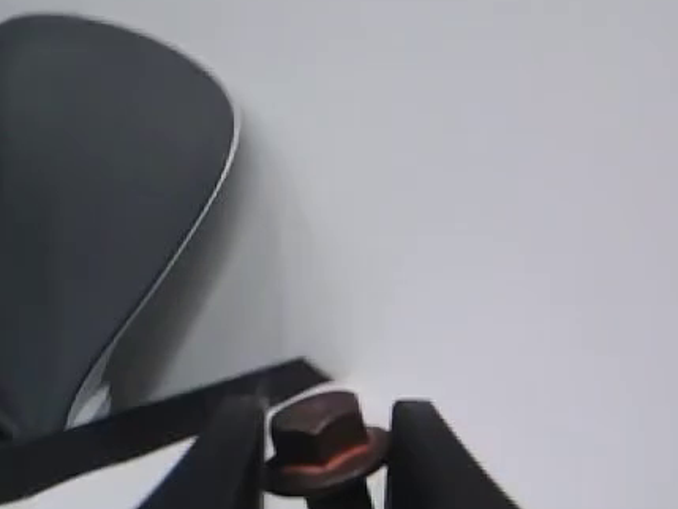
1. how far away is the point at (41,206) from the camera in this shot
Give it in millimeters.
979 mm
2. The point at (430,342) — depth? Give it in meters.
0.803 m
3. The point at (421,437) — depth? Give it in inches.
4.0 in
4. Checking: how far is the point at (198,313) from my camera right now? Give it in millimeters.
1007 mm
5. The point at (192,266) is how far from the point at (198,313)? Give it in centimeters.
6.2 cm
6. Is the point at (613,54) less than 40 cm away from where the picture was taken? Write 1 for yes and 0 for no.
0
